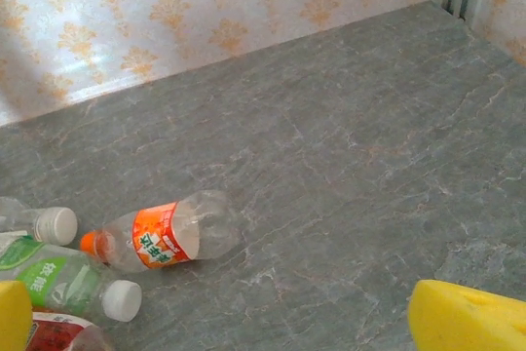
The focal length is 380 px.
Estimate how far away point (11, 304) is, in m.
0.086
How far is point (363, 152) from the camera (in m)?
0.408
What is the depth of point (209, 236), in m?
0.329
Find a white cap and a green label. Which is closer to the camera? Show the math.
White cap: at (122, 298), depth: about 31.0 cm
Green label: at (24, 248), depth: about 35.6 cm
Compare the depths: 31.0 < 35.6
Answer: white cap
